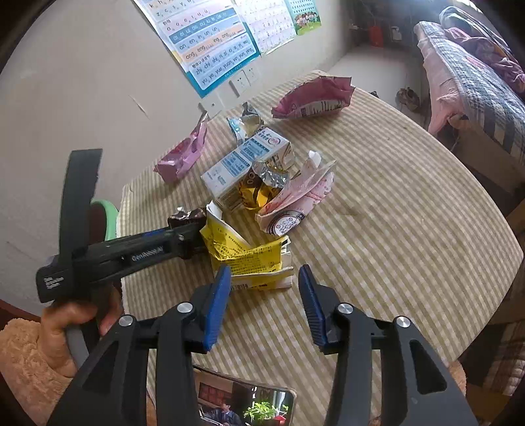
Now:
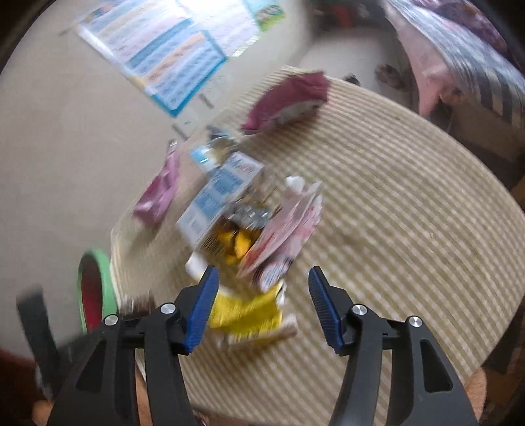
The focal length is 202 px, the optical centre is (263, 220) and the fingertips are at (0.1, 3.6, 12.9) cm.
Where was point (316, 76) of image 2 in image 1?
[344, 81]
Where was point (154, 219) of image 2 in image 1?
[177, 175]
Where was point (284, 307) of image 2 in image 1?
[286, 259]
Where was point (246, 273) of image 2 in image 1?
[264, 218]
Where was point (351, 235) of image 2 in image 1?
[354, 208]
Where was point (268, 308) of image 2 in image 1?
[273, 256]
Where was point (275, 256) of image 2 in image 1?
[289, 211]
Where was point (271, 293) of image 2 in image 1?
[278, 242]
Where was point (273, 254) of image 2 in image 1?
[289, 208]
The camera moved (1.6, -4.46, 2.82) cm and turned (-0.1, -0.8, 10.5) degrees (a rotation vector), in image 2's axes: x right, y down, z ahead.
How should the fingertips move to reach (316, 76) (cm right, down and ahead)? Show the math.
Same point in image 1: (344, 81)
Lens distortion: too large to triangulate
Estimated depth ~ 19.9 cm
Right of the camera ~ 6.6 cm
Down from the camera ~ -18.1 cm
Offset = (right, down, depth) - fingertips = (6.6, -18.1, 19.9) - (0.1, 3.6, 12.9) = (6.5, -21.7, 7.0) cm
Is that point where the fingertips would close? no
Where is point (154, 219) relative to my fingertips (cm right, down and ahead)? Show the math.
Same point in image 1: (177, 175)
Lens distortion: too large to triangulate
Estimated depth ~ 27.4 cm
Right of the camera ~ -16.5 cm
Down from the camera ~ -0.2 cm
Offset = (right, down, depth) - fingertips = (-16.5, -0.2, 27.4) - (0.1, 3.6, 12.9) = (-16.6, -3.8, 14.5) cm
Is that point where the fingertips would close? no
